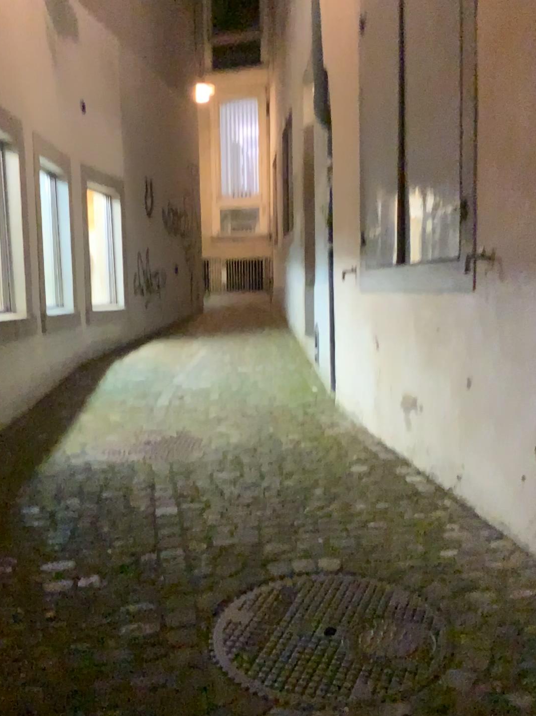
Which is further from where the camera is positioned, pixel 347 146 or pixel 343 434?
pixel 347 146

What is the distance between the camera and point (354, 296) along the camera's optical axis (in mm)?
4780

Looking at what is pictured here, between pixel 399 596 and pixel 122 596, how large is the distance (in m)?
0.91

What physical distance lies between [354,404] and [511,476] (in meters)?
1.97

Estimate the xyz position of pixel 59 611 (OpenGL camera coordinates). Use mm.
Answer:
(-673, -814, -2528)

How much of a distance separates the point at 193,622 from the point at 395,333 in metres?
2.06

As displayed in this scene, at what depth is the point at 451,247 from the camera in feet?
11.0

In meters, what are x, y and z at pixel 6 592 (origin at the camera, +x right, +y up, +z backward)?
(-0.89, -0.79, -2.66)

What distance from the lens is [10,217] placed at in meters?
4.79

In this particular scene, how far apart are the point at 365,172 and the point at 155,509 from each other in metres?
2.24

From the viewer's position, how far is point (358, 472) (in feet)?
12.5

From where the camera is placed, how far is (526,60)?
2652 millimetres

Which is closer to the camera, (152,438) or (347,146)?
(152,438)

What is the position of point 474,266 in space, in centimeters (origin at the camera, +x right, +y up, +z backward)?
(81, 36, -314)

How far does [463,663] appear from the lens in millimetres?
2183

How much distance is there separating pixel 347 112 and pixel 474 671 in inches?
138

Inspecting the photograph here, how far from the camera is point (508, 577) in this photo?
8.69 ft

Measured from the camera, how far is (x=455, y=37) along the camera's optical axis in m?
3.19

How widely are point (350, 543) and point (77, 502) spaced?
4.19 ft

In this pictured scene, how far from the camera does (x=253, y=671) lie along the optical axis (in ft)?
7.13
